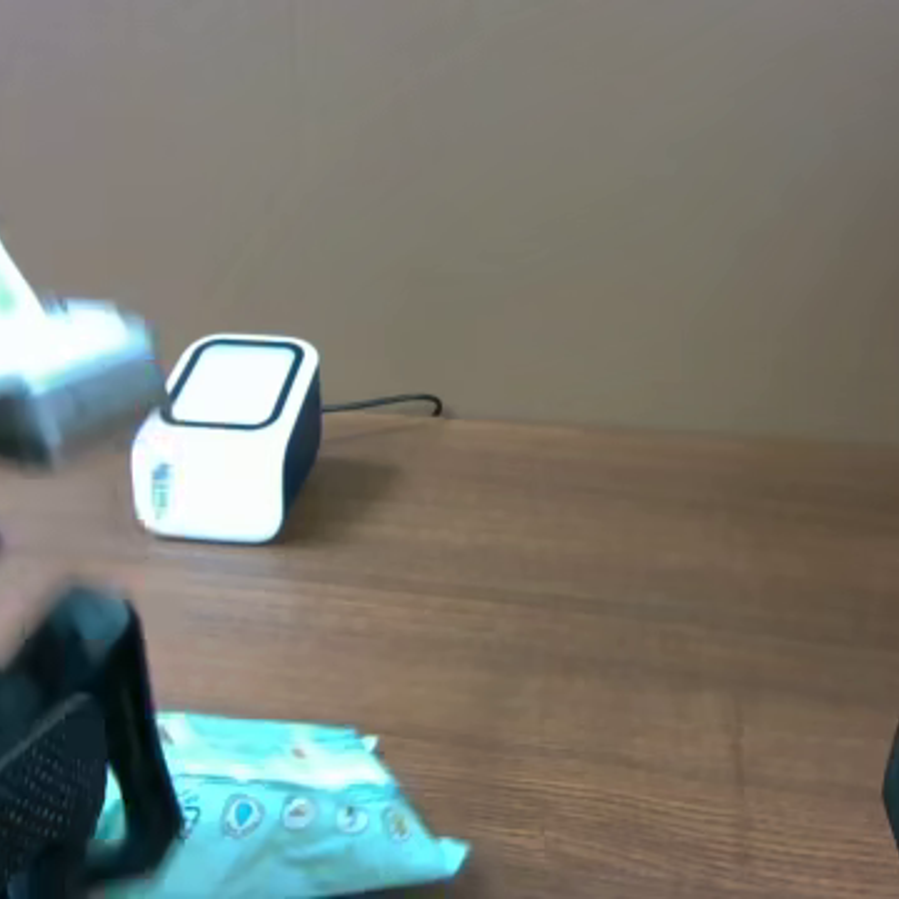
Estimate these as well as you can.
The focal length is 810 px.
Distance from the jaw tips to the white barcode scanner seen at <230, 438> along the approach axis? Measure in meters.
About 0.341 meters.
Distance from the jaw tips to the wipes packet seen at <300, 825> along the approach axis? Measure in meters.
About 0.109 meters.
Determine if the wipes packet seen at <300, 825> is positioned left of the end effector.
Yep.
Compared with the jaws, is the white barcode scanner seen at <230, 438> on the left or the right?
Left.
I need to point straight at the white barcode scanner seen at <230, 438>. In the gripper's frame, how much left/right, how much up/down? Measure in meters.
0.151 meters left, then 0.112 meters down.
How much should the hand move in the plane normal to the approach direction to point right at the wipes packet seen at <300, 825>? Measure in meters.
0.062 meters left, then 0.143 meters down.
